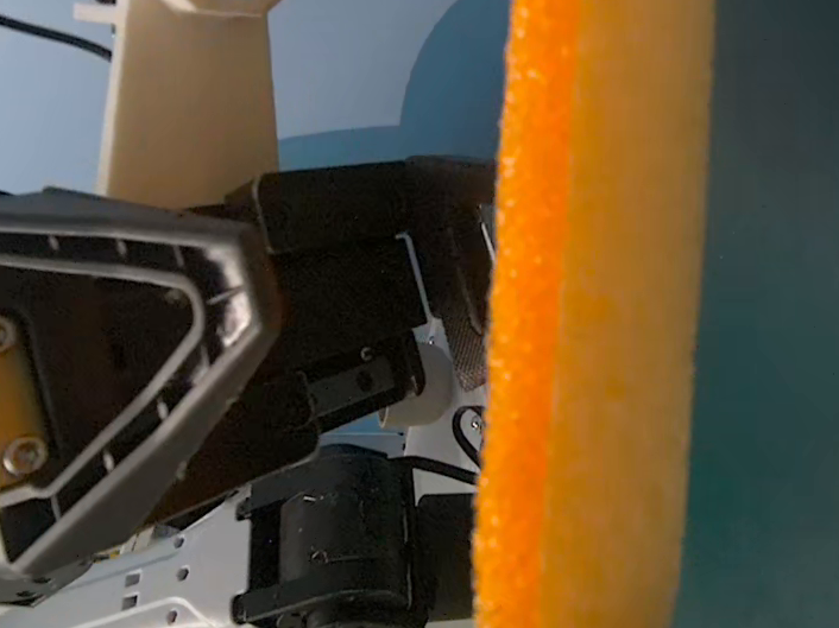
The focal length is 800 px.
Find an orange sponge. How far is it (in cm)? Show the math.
Position in the image: (604, 151)
Endpoints: (498, 236), (701, 249)
Apparent span = √((701 - 498)² + (249 - 236)²) = 203 px
Physical span ≈ 2.1 cm
Distance from the camera = focal length × physical span / apparent span = 800 × 2.1 / 203 = 8.3 cm
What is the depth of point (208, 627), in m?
0.372
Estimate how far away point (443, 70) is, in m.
0.640
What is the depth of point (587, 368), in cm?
7.9
